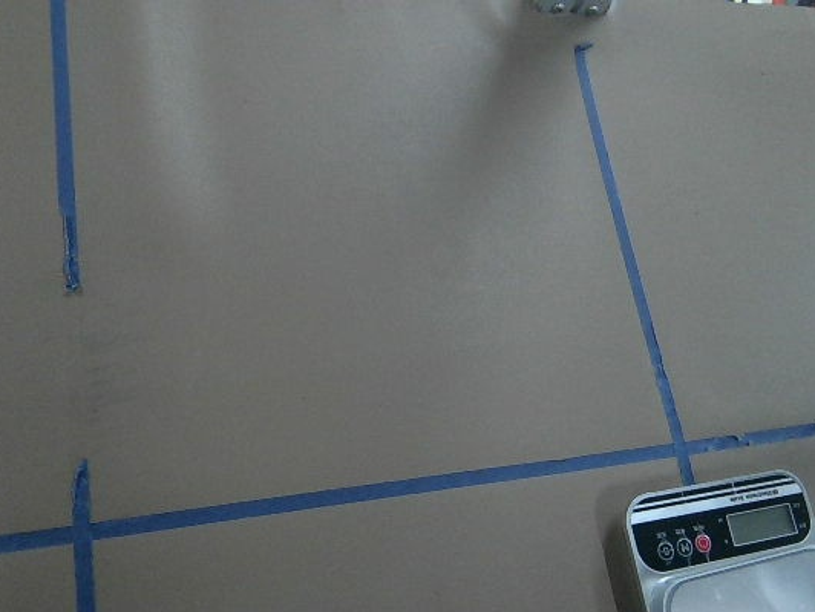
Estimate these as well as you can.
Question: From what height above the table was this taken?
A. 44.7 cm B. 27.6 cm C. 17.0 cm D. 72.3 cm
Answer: A

